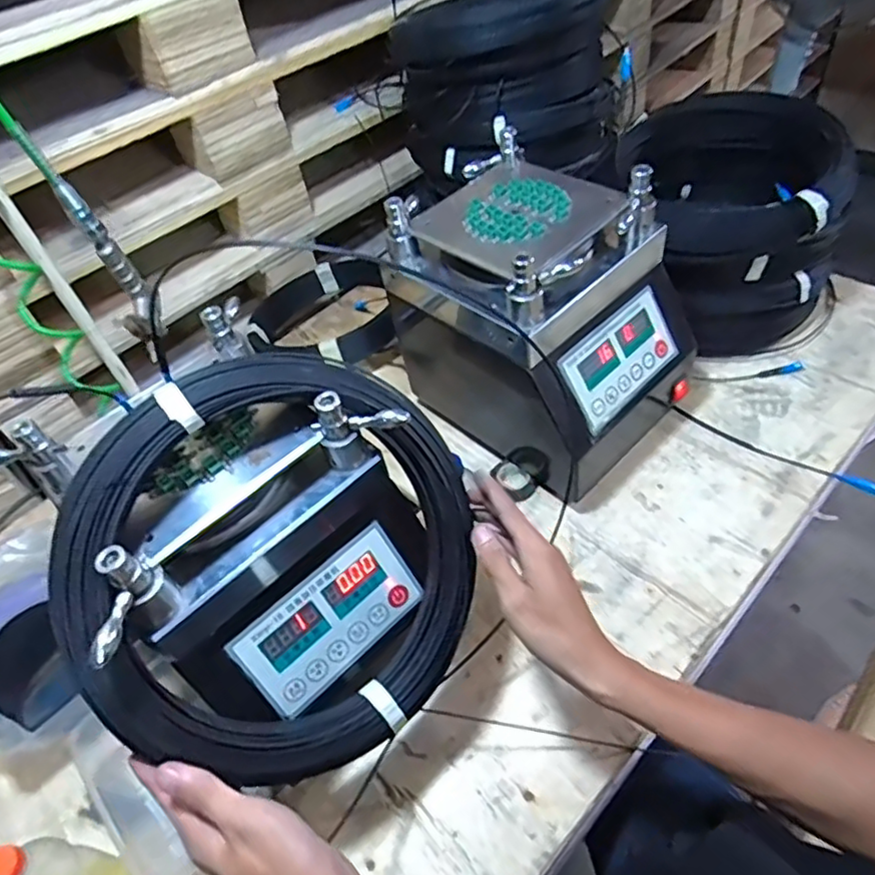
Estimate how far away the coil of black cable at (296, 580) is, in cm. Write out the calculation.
Edge pixels: (261, 353), (261, 788)
Real size ~ 32.1 cm
Size in the image = 788 - 353 = 435 px
Focal length ~ 620 px
Depth = focal length * real size / size in the image = 620 * 32.1 / 435 = 45.8 cm
